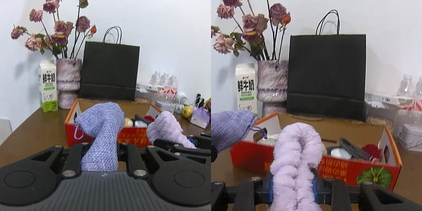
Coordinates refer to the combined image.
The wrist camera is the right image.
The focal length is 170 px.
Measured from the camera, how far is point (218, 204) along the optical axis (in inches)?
2.34

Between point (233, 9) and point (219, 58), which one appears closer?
point (233, 9)

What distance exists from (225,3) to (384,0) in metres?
0.560

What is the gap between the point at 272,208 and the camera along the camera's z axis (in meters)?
0.083

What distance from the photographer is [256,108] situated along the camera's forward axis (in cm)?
60.4

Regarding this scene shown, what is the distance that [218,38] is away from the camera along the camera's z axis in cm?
48.4

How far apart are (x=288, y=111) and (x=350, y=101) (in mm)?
217

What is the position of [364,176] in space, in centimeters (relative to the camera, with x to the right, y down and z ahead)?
(8.1, 11.1, 25.3)

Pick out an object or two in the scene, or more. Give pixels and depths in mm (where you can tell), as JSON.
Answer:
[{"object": "fluffy lilac band", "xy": [296, 160]}, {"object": "dark comb", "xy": [353, 149]}, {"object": "red box", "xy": [339, 170], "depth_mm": 263}]

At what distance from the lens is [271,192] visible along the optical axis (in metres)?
0.090

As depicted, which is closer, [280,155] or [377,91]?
[280,155]

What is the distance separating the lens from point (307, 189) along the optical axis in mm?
100

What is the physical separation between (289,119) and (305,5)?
1.552ft

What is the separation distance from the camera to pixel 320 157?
13.3cm

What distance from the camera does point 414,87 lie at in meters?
0.558

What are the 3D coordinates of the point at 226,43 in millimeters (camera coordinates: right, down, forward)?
(-290, -219, 497)

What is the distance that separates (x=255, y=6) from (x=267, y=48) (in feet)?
0.782

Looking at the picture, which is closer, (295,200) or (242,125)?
(295,200)
